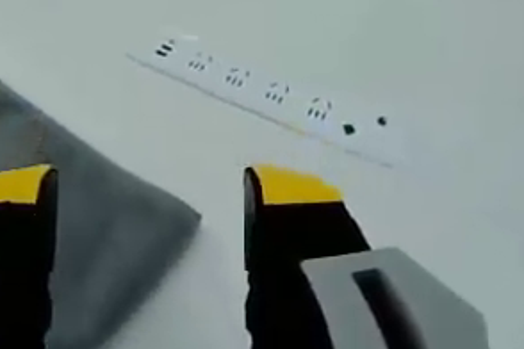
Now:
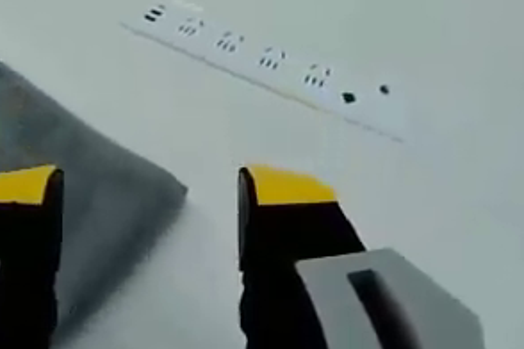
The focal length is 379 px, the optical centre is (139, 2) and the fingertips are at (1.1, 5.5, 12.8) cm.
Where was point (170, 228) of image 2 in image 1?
[185, 255]
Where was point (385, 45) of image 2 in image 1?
[385, 70]
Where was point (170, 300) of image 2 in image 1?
[181, 330]
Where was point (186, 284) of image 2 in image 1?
[199, 306]
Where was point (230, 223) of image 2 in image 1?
[237, 227]
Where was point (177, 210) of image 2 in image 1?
[191, 237]
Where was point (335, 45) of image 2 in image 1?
[336, 71]
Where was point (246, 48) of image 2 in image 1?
[253, 83]
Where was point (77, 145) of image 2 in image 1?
[95, 176]
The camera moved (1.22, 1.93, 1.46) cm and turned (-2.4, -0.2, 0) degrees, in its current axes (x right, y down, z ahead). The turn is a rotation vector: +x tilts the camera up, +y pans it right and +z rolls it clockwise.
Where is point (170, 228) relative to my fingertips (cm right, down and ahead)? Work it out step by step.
In image 1: (185, 255)
Lens distortion: too large to triangulate
Depth by eye: about 20.0 cm
Right of the camera: about 1.9 cm
Down from the camera: about 13.8 cm
Offset = (right, down, depth) - fingertips = (1.9, 13.8, 20.0) - (1.1, 5.5, 12.8) = (0.8, 8.3, 7.2) cm
If I closed now, would that point be between the fingertips? no
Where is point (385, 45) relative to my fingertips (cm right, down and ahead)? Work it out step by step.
In image 1: (385, 70)
Lens distortion: too large to triangulate
Depth by eye: about 28.9 cm
Right of the camera: about 22.4 cm
Down from the camera: about 3.9 cm
Offset = (right, down, depth) - fingertips = (22.4, 3.9, 28.9) - (1.1, 5.5, 12.8) = (21.3, -1.6, 16.1) cm
If I closed now, would that point be between the fingertips? no
